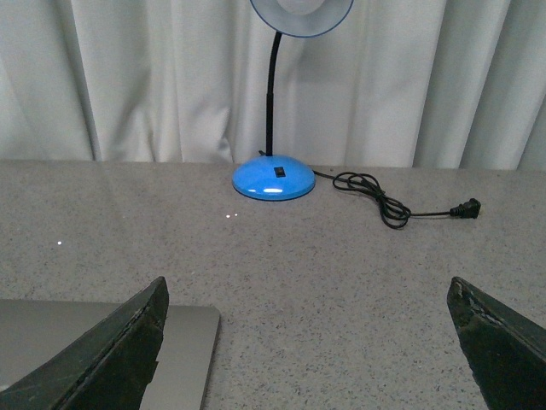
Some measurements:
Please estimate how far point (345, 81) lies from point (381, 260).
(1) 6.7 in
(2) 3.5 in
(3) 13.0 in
3
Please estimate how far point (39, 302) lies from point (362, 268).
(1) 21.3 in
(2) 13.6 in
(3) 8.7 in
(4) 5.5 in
2
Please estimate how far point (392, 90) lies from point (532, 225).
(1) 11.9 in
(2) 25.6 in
1
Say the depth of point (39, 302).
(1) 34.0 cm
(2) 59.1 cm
1
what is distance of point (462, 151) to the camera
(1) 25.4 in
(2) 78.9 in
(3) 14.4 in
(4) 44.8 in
1
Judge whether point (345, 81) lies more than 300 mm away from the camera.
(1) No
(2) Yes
2
